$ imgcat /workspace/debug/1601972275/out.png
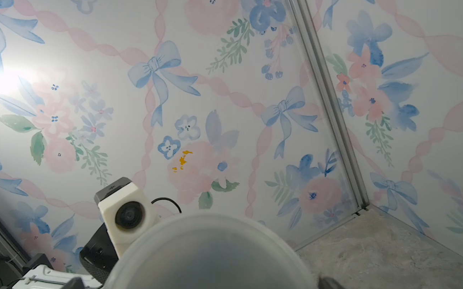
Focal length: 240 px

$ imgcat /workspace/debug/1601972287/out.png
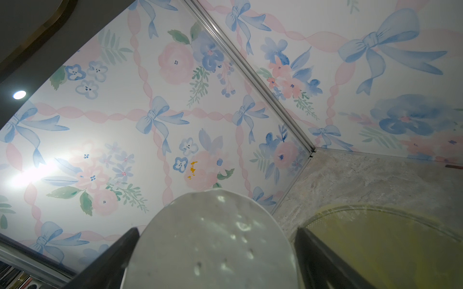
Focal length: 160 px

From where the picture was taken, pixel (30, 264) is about 51.7 cm away.
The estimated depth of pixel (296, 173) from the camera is 85.9 cm.
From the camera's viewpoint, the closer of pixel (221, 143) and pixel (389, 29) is pixel (389, 29).
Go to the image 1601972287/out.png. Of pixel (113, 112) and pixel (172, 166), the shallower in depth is pixel (113, 112).
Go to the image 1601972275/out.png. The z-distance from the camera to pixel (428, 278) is 56.2 cm.
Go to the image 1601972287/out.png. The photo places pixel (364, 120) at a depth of 52.4 cm.
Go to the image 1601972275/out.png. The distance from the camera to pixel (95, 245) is 21.9 cm.
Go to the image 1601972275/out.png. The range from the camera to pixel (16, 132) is 55.3 cm.
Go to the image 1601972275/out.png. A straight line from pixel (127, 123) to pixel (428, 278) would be 77.6 cm long.
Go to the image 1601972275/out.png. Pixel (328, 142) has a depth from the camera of 78.9 cm.
